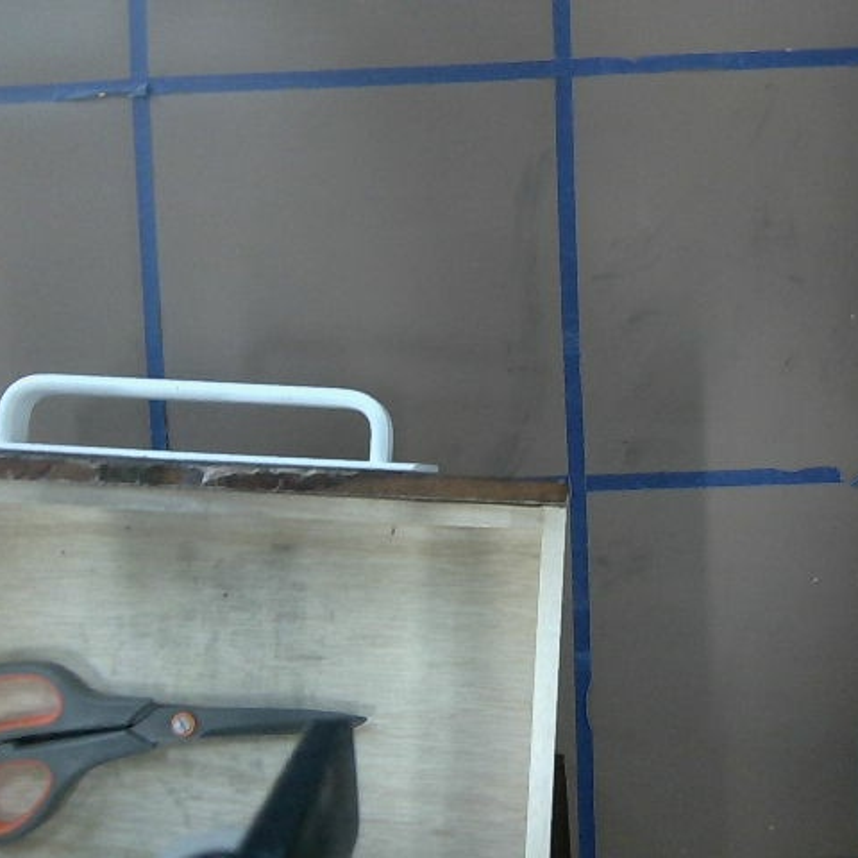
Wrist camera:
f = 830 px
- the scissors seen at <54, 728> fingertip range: 12.1 in
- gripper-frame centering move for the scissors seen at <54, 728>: 8.8 in left, 3.5 in down
